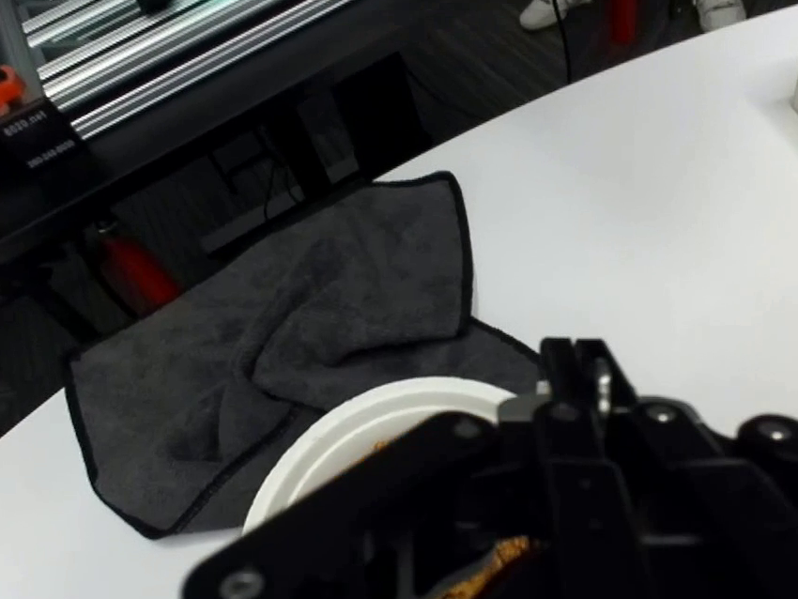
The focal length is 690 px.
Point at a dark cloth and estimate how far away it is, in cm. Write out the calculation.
Location: (329, 315)
Edge pixels: (85, 454), (472, 275)
Span in pixels = sqrt((472 - 85)^2 + (454 - 275)^2) = 426 px
Actual span ≈ 25.4 cm
Distance from the camera = focal length * actual span / span in pixels = 690 * 25.4 / 426 = 41.1 cm
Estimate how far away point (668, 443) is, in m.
0.117
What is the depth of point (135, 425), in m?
0.414
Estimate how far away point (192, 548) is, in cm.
36.2
